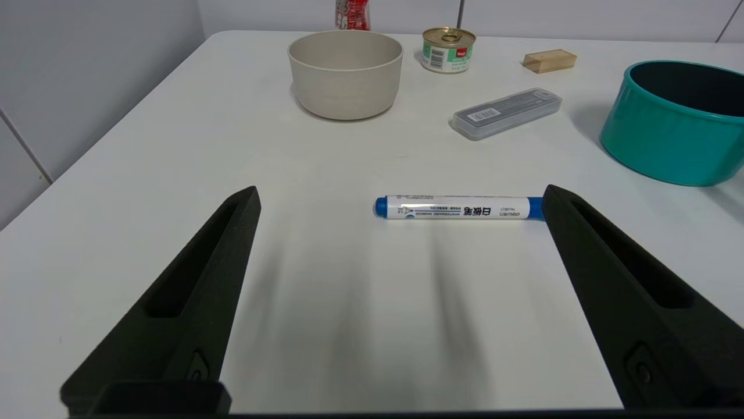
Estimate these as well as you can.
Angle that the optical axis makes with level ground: 41°
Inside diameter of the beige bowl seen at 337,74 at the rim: 10.5 cm
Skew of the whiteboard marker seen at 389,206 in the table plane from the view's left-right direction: 0°
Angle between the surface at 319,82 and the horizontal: 81°
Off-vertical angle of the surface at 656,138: 5°
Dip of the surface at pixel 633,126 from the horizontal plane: 85°
